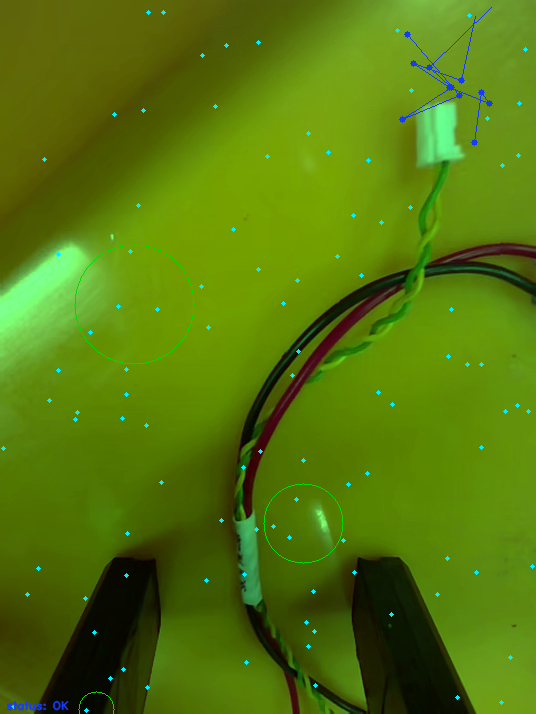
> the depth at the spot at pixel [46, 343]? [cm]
8.0 cm
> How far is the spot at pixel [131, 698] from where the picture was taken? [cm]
8.4 cm
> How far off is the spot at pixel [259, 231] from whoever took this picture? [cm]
7.3 cm
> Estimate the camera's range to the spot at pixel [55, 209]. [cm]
7.2 cm
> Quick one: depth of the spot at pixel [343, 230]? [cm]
7.3 cm
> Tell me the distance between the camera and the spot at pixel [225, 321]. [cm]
7.9 cm
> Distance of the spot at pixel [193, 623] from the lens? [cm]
10.5 cm
